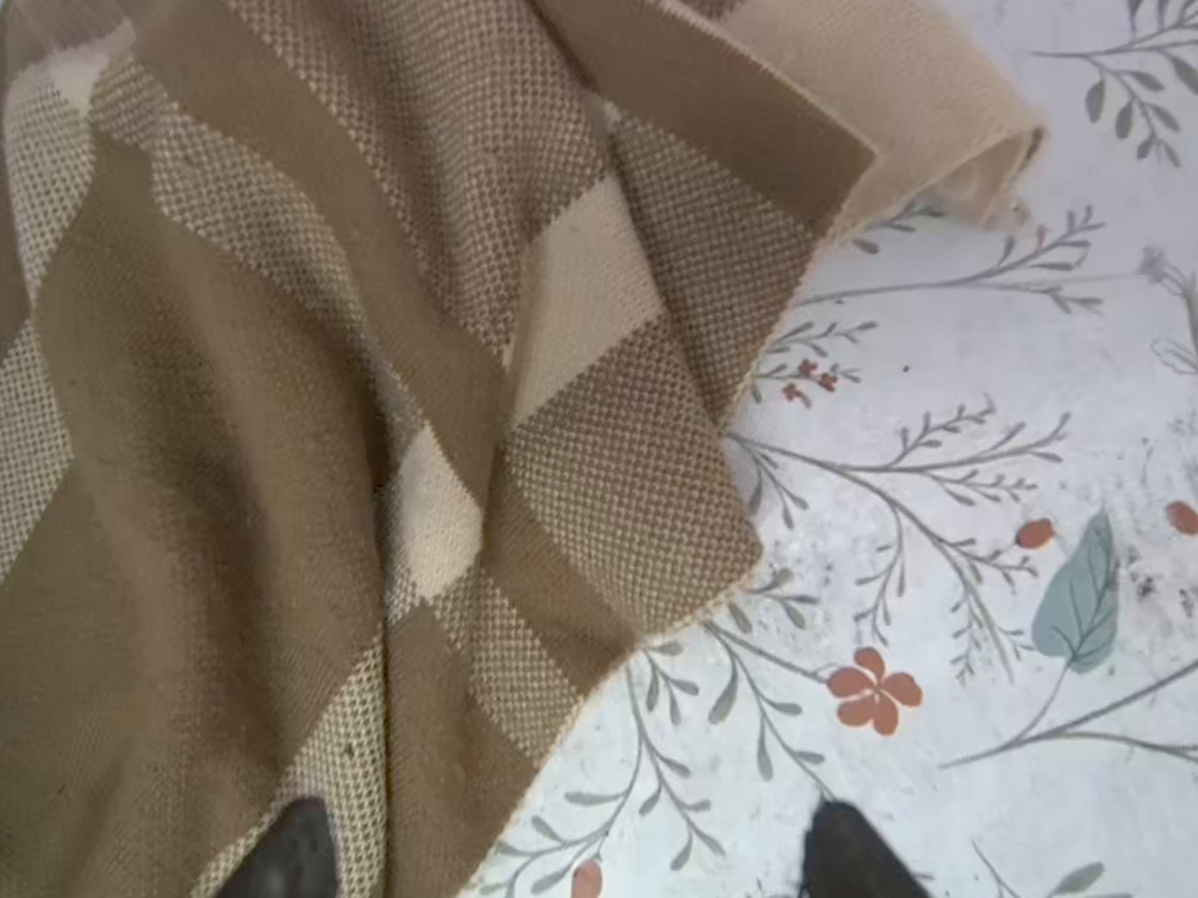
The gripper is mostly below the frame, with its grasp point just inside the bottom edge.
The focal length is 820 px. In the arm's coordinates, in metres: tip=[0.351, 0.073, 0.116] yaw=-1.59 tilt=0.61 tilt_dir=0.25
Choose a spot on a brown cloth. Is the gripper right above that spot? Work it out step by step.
Brown cloth: pixel (226, 495)
Spot straight below the gripper: (655, 670)
Error right in the picture ≈ -0.100 m
Error up in the picture ≈ 0.039 m
Picture right, in the arm's axes = (cos(yaw), sin(yaw)) = (cos(-1.59), sin(-1.59)) = (-0.019, -1.000)
Picture up, in the arm's axes = (-sin(yaw), cos(yaw)) = (1.000, -0.019)
Move = error right × picture right + error up × picture up = -0.100 × (-0.019, -1.000) + 0.039 × (1.000, -0.019) = (0.041, 0.099) m
Goal = tip + move = (0.351, 0.073) + (0.041, 0.099) = (0.392, 0.172) m
Length of the move = √(0.041² + 0.099²) = 0.107 m
Lined up (within 0.02 m)? 0.107 ≥ 0.02, so no
